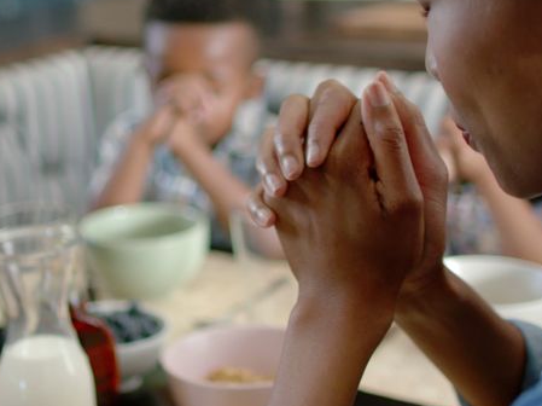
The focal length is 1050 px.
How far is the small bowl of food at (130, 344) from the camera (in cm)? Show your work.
Opposite edges: (101, 301), (137, 389)
Real size ≈ 11.3 cm
Size in pixels = sqrt((137 - 101)^2 + (389 - 301)^2) = 95 px
Distance = focal length * real size / size in pixels = 1050 * 11.3 / 95 = 124.9 cm
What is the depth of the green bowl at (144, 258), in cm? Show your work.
Opposite edges: (79, 235), (210, 235)
Real size ≈ 18.2 cm
Size in pixels = 210 - 79 = 131 px
Distance = focal length * real size / size in pixels = 1050 * 18.2 / 131 = 145.9 cm
